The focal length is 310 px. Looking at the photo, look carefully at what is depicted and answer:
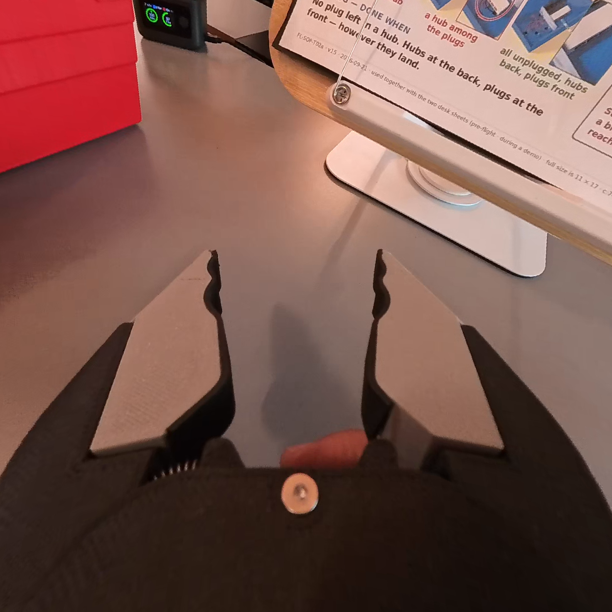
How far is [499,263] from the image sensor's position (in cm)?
27.3

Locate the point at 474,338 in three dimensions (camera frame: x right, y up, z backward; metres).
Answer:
(0.047, -0.008, -0.089)

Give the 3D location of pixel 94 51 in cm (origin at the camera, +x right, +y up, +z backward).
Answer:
(-14.5, 17.5, -19.4)

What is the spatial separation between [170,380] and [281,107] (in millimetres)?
356

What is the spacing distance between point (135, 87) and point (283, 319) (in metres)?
0.227

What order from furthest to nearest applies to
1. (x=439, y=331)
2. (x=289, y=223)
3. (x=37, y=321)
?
1. (x=289, y=223)
2. (x=37, y=321)
3. (x=439, y=331)

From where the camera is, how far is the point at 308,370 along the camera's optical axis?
0.629 feet

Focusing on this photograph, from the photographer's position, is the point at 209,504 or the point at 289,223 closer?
the point at 209,504

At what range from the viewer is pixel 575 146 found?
0.174m

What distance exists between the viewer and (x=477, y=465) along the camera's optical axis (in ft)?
0.201

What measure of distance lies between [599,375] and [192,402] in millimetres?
295

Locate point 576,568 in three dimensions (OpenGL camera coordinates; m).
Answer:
(0.039, -0.038, -0.050)

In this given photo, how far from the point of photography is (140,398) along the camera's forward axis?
7.0 centimetres

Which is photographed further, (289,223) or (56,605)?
(289,223)

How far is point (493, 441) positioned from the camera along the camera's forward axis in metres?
0.065

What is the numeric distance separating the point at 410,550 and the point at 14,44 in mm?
283

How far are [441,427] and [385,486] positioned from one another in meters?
0.020

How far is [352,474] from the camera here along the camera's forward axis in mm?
55

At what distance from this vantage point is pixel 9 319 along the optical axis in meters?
0.166

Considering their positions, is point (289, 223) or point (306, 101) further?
point (289, 223)

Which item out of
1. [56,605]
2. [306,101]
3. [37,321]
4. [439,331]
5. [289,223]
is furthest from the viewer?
[289,223]

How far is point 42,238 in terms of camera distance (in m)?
0.193
